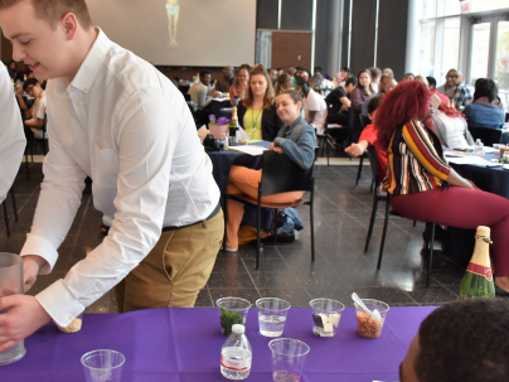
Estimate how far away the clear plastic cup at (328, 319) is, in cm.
144.9
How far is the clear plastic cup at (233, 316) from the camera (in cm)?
142.9
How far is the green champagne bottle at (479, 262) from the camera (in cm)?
150.5
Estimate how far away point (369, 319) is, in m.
1.424
